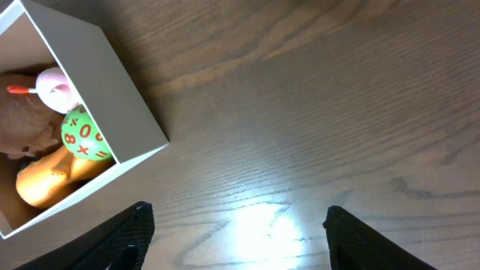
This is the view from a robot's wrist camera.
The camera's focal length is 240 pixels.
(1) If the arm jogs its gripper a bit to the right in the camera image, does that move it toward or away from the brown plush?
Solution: away from
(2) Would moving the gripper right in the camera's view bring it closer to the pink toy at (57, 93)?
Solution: no
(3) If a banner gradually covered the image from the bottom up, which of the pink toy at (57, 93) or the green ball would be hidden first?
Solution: the green ball
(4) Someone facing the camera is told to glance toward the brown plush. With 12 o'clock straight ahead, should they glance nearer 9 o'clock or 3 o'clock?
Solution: 3 o'clock
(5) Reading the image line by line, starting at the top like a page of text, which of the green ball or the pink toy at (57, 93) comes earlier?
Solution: the pink toy
